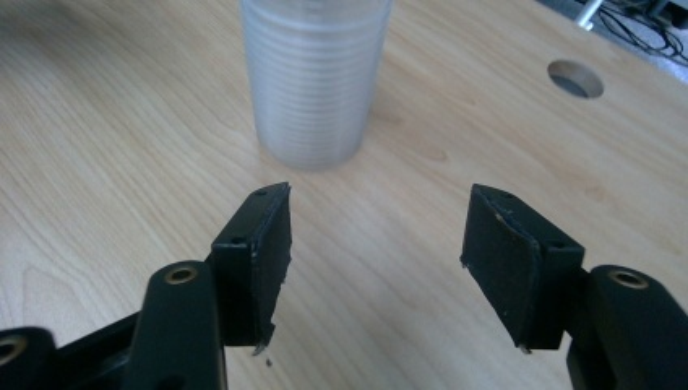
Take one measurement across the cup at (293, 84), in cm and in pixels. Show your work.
Real size ≈ 6.4 cm
Edge pixels: (250, 84), (374, 84)
Apparent size = 374 − 250 = 124 px
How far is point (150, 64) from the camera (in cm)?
25.5
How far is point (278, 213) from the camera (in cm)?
8.8
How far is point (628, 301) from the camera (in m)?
0.06
